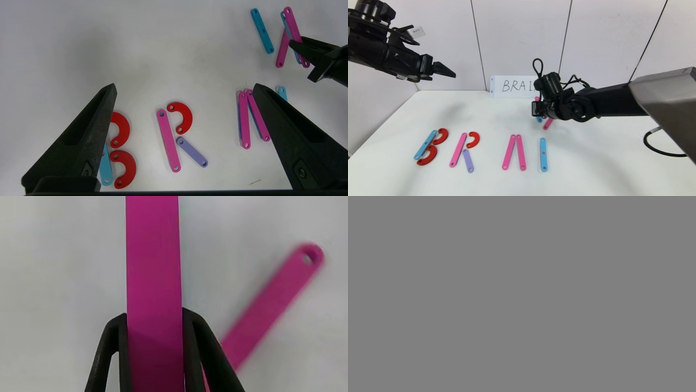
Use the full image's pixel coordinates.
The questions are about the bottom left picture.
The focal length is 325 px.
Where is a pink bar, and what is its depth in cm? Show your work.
Position in the image: (153, 302)
Opposite edges: (127, 317), (182, 315)
Apparent size = √((182 - 127)² + (317 - 315)²) = 55 px
True size ≈ 2.0 cm
Depth = focal length × true size / apparent size = 325 × 2.0 / 55 = 11.8 cm
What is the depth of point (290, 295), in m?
0.18
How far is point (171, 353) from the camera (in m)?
0.12
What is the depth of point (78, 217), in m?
0.21
